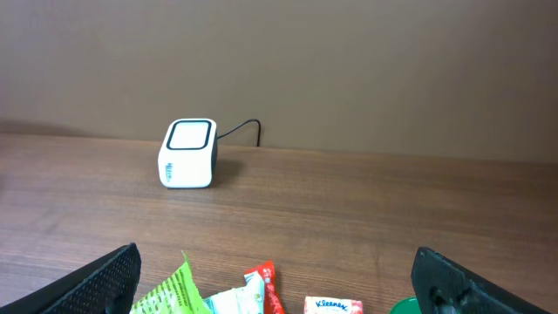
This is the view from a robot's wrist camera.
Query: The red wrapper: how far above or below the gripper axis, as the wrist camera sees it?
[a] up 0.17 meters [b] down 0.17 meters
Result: b
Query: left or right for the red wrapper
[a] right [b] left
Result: b
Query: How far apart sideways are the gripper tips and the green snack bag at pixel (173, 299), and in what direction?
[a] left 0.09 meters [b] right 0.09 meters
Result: a
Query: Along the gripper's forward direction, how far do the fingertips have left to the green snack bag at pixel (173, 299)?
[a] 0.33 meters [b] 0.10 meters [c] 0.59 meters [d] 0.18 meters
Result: b
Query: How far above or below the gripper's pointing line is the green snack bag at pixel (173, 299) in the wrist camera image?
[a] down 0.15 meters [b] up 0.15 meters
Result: a
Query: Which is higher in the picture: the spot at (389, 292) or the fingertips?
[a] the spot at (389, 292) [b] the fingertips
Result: b
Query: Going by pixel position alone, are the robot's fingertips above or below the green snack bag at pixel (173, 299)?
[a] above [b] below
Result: a
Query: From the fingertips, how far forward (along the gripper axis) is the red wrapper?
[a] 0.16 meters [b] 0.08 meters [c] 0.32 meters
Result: a
